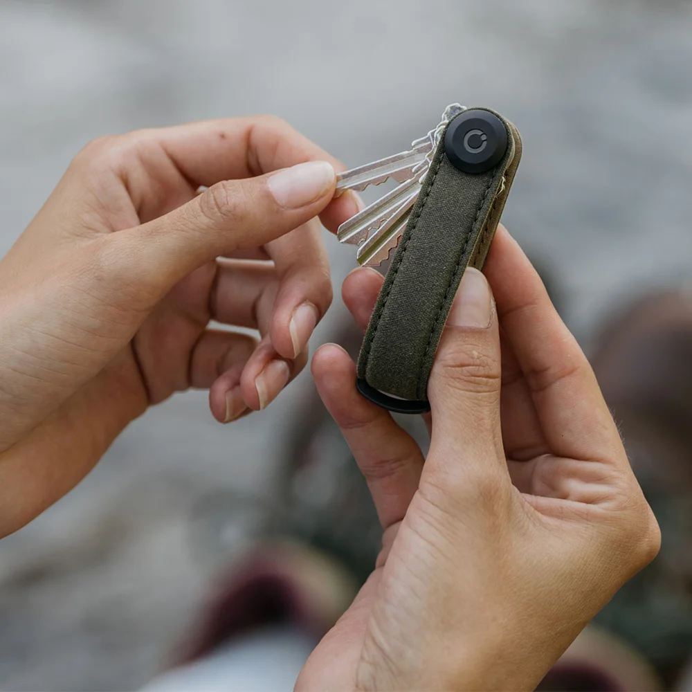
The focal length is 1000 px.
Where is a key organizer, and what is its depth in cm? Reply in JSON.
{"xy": [437, 252], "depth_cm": 29.1}
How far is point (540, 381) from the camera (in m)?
0.337
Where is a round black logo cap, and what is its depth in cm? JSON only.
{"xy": [475, 141], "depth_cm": 28.8}
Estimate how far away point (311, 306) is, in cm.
35.1
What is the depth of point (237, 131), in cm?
37.4
